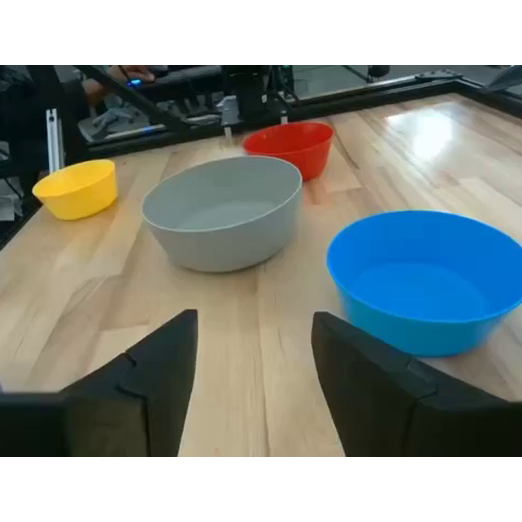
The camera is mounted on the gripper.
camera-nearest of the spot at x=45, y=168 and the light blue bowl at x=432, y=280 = The light blue bowl at x=432, y=280
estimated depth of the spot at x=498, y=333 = 24.7 centimetres
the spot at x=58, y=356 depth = 27.2 centimetres
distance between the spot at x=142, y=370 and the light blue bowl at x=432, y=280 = 26.4 centimetres
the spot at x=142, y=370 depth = 6.5 centimetres
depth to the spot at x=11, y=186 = 71.1 centimetres
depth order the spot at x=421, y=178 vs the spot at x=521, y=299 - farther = The spot at x=421, y=178
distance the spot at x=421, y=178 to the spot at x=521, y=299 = 25.5 centimetres
